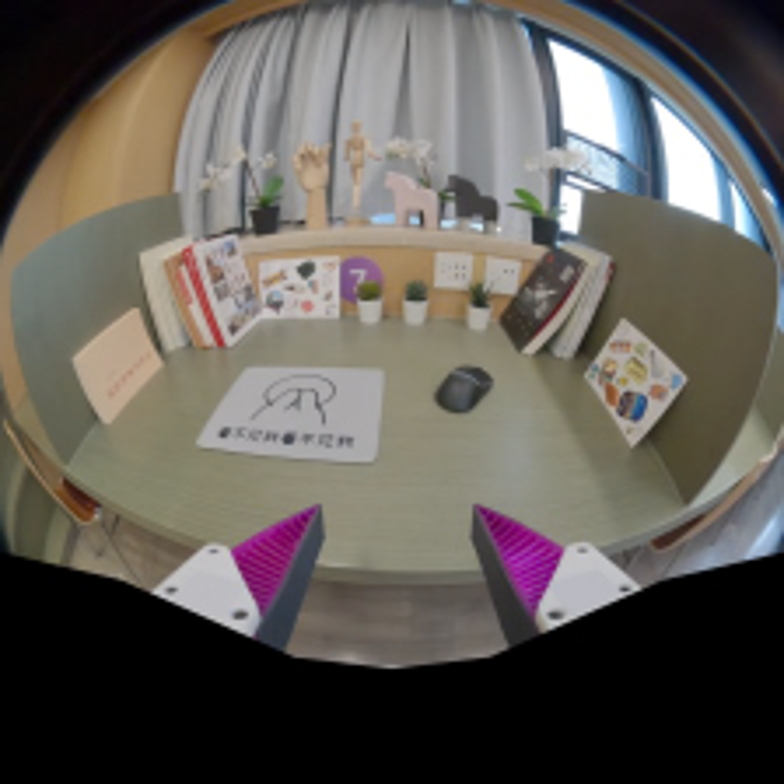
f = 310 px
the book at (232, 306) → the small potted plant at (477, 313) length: 0.547m.
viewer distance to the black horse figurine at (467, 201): 0.624m.
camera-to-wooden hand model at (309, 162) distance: 0.563m.
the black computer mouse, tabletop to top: 0.040m.
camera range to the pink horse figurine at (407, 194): 0.631m.
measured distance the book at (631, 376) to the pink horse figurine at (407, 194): 0.627m.
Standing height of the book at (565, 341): 0.228m.
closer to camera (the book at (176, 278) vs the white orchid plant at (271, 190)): The book.
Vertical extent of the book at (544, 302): 0.199m.
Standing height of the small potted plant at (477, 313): 0.089m.
